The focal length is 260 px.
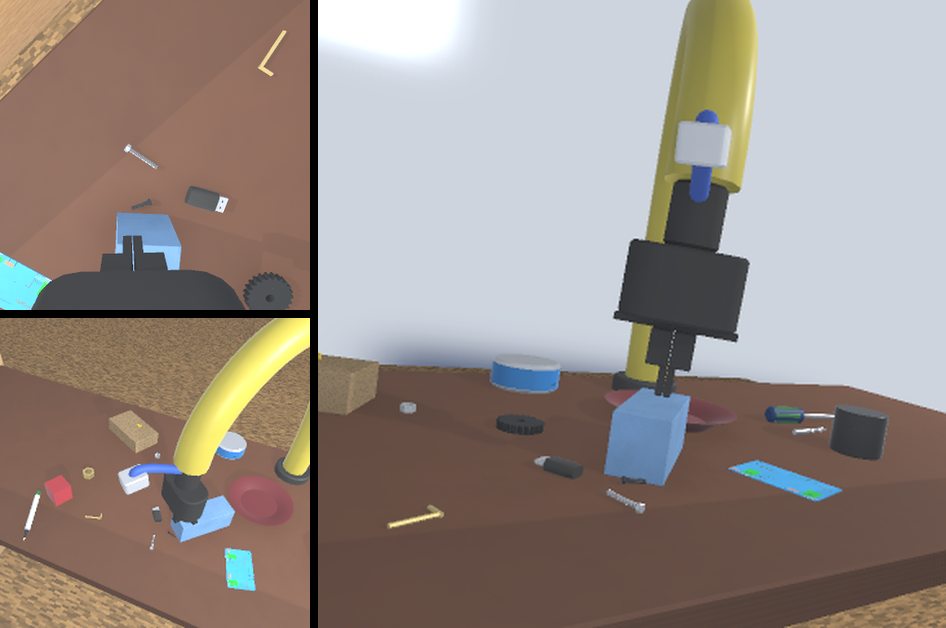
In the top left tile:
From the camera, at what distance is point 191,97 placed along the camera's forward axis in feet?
0.752

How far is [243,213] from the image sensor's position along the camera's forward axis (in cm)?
26.3

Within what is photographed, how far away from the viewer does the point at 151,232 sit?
217 mm

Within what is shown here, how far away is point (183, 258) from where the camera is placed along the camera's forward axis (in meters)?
0.266

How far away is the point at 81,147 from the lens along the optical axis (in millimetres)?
225

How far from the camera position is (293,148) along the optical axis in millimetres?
255

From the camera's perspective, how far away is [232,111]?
23.8 centimetres
